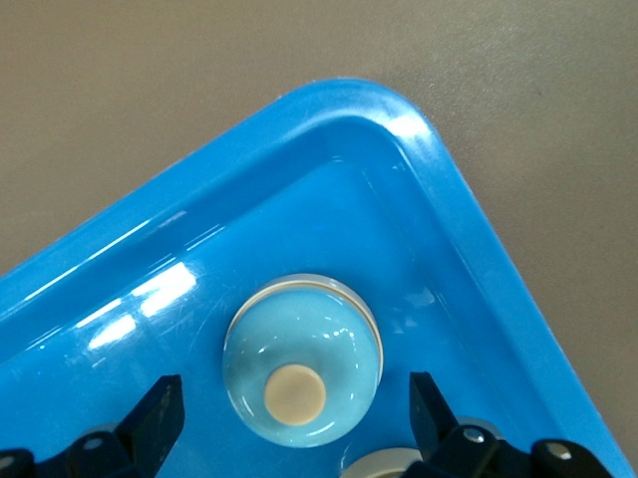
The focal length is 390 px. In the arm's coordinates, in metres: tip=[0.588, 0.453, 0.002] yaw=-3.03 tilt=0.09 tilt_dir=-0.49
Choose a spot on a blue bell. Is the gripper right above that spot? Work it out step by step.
Blue bell: at (302, 359)
Going straight down, the gripper lands at: (295, 380)
Error right in the picture ~ 0.007 m
Error up in the picture ~ 0.022 m
Picture right, in the arm's axes = (cos(yaw), sin(yaw)) = (cos(-3.03), sin(-3.03)) = (-0.994, -0.111)
Picture up, in the arm's axes = (-sin(yaw), cos(yaw)) = (0.111, -0.994)
Move = error right * picture right + error up * picture up = 0.007 * (-0.994, -0.111) + 0.022 * (0.111, -0.994) = (-0.005, -0.023) m
Goal = tip + move = (0.588, 0.453) + (-0.005, -0.023) = (0.583, 0.430) m
Length of the move = sqrt((-0.005)**2 + (-0.023)**2) = 0.024 m
Lined up (within 0.02 m)? 0.024 >= 0.02, so no
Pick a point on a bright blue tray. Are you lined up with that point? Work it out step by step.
Bright blue tray: at (454, 203)
Going straight down, the gripper lands at: (295, 380)
Error right in the picture ~ 0.058 m
Error up in the picture ~ 0.074 m
Picture right, in the arm's axes = (cos(yaw), sin(yaw)) = (cos(-3.03), sin(-3.03)) = (-0.994, -0.111)
Picture up, in the arm's axes = (-sin(yaw), cos(yaw)) = (0.111, -0.994)
Move = error right * picture right + error up * picture up = 0.058 * (-0.994, -0.111) + 0.074 * (0.111, -0.994) = (-0.049, -0.080) m
Goal = tip + move = (0.588, 0.453) + (-0.049, -0.080) = (0.539, 0.373) m
Length of the move = sqrt((-0.049)**2 + (-0.080)**2) = 0.094 m
Lined up (within 0.02 m)? 0.094 >= 0.02, so no
